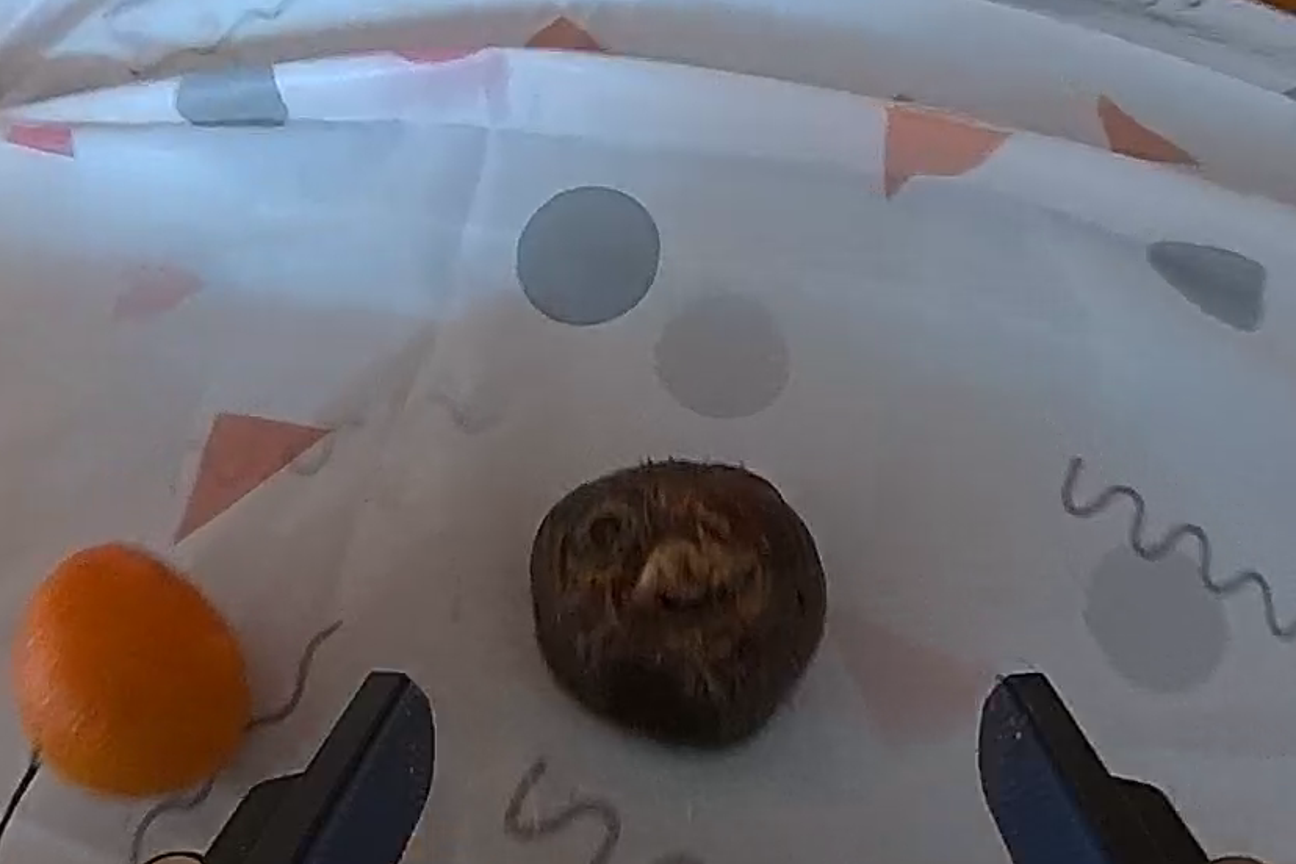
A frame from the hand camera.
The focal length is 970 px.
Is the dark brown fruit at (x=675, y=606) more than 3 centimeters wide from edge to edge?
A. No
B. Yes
B
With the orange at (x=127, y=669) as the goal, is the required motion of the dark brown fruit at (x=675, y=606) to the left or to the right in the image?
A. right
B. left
B
